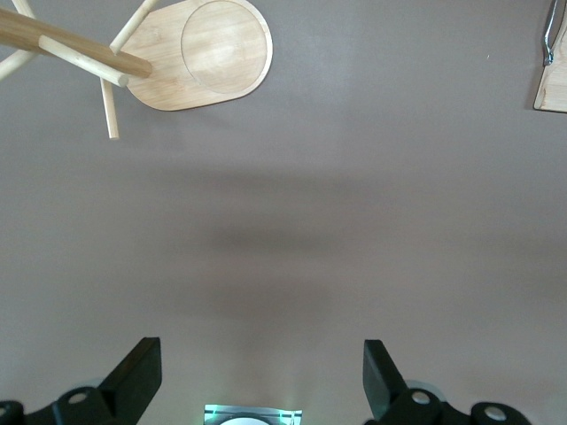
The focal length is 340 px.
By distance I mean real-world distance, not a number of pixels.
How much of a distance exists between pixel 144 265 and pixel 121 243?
2.08 inches

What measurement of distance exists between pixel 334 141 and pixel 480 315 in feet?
1.398

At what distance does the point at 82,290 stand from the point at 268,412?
428mm

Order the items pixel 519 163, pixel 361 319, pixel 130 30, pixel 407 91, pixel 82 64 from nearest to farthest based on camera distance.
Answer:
pixel 82 64, pixel 130 30, pixel 407 91, pixel 519 163, pixel 361 319

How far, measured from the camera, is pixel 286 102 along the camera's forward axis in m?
0.509

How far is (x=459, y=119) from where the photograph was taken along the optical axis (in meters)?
0.523

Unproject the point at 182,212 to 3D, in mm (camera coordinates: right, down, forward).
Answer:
(-168, -5, 558)

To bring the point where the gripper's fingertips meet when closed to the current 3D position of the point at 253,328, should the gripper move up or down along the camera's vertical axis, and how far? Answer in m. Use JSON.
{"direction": "down", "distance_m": 0.145}

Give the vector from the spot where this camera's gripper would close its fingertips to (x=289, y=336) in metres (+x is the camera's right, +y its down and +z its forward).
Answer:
(0.016, 0.162, 0.472)

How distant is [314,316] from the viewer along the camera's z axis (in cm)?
62.3

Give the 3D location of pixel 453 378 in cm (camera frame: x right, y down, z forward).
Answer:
(33.0, 32.2, 67.4)

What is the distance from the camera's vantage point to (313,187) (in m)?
0.550

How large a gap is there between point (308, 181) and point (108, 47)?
317 mm

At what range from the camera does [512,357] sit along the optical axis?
661 mm

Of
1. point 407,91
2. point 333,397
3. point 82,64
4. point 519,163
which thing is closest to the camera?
point 82,64

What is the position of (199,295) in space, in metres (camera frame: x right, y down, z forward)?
(-0.153, 0.140, 0.605)

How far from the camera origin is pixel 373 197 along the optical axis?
557 mm

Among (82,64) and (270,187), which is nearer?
(82,64)

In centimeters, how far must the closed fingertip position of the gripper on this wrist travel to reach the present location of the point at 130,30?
35.3

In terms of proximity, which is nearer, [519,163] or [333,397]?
[519,163]

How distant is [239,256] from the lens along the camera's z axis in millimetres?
584

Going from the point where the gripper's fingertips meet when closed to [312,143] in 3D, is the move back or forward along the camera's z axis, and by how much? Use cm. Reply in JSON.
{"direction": "forward", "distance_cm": 36.4}

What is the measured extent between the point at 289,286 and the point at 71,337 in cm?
41.3

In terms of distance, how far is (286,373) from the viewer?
26.05 inches

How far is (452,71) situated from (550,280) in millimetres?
416

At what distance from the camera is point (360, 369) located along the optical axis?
66.3cm

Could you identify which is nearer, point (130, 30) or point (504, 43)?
point (130, 30)
